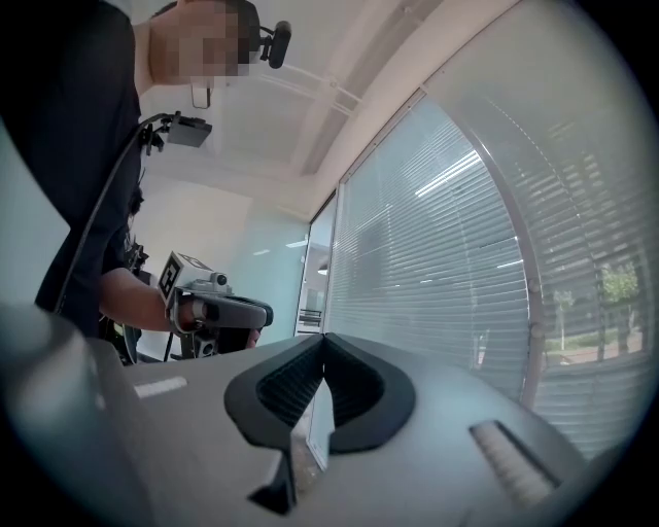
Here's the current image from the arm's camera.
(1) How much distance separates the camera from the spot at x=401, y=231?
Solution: 61.1 cm
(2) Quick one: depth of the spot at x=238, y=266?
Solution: 151.8 cm
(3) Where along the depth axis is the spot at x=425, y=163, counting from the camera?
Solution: 51.8 cm
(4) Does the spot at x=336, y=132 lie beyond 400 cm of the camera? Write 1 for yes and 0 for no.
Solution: 0
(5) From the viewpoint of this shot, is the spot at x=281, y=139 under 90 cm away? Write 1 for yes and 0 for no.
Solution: 0
